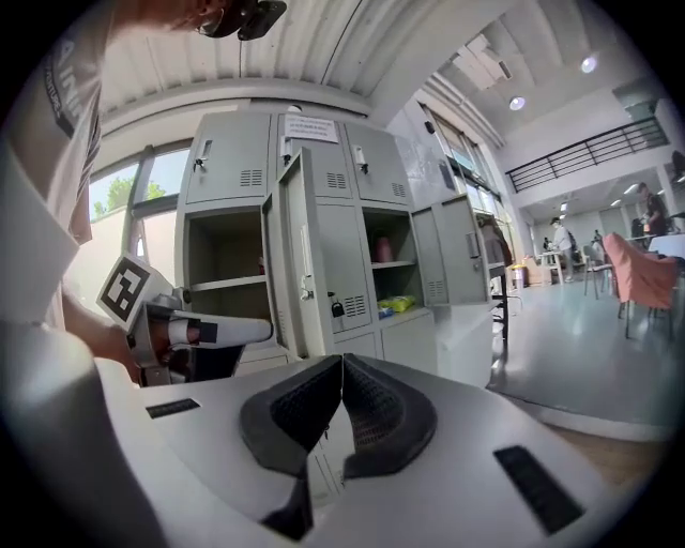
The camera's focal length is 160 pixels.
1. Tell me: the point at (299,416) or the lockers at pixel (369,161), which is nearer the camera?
The point at (299,416)
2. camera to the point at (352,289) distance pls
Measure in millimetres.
523 mm
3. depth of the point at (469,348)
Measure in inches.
25.8 in
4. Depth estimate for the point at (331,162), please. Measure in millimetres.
538 mm
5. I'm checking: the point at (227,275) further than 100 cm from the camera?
Nope
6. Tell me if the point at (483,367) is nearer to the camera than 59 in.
Yep
